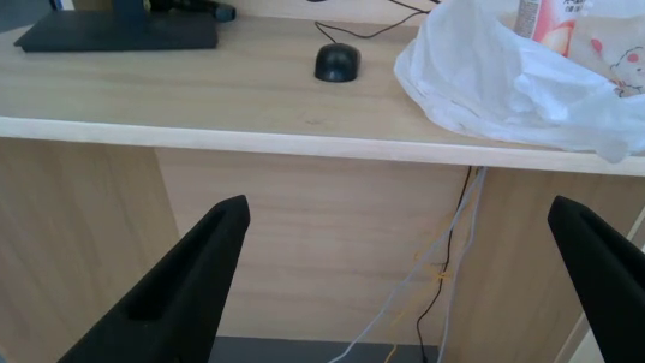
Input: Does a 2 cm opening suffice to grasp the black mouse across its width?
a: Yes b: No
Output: b
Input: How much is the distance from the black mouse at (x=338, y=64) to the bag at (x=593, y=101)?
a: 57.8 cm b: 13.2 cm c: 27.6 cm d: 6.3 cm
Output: c
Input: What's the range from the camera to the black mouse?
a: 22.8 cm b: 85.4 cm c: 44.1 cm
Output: c
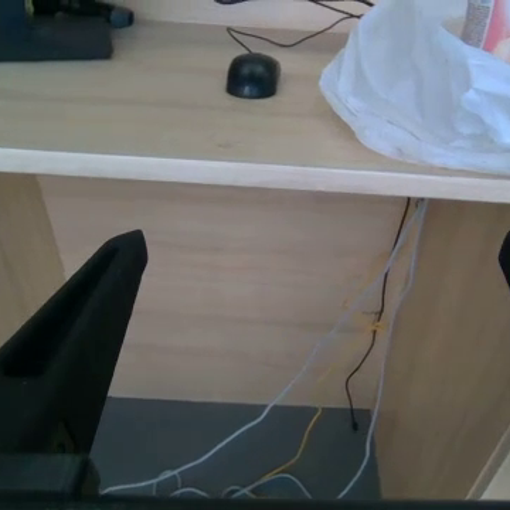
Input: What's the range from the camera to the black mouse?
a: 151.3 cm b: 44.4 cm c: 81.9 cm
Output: b
